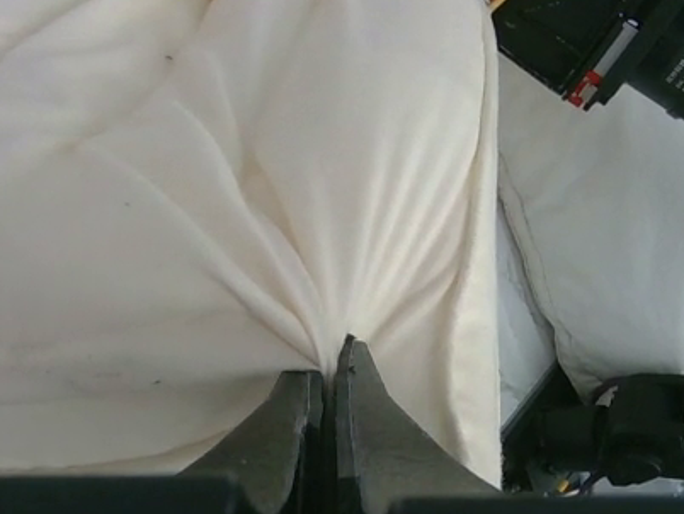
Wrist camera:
1. How far from the camera would you say the surface at (553,171) is?
[A] 60.7 centimetres
[B] 28.9 centimetres
A
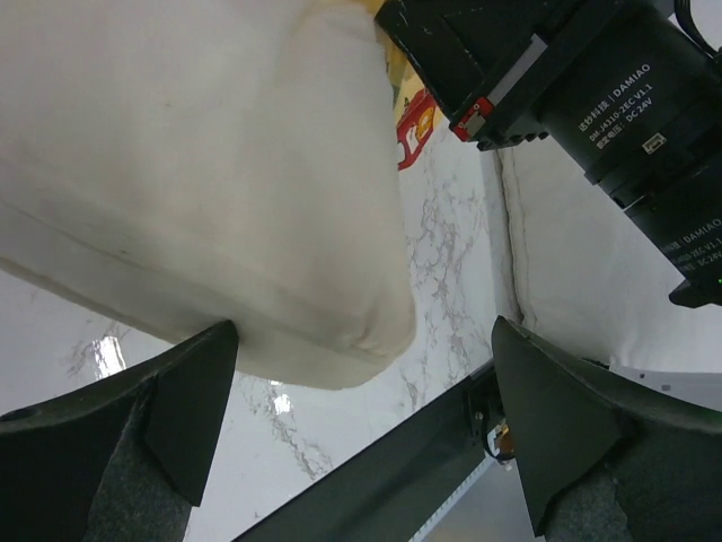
2. How far from the camera would you say the surface at (132,388) is?
[A] 8.5 centimetres
[B] 5.2 centimetres
A
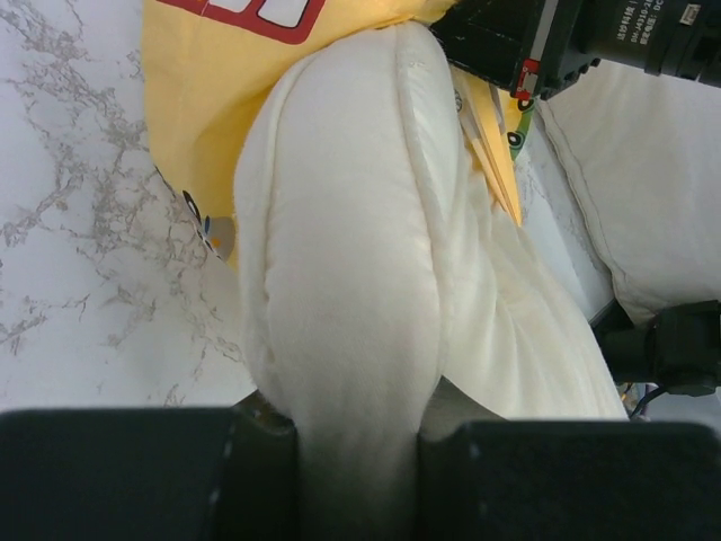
3. How far from the camera would you say the surface at (231,377) is?
[A] 20.8 centimetres
[B] 30.6 centimetres
B
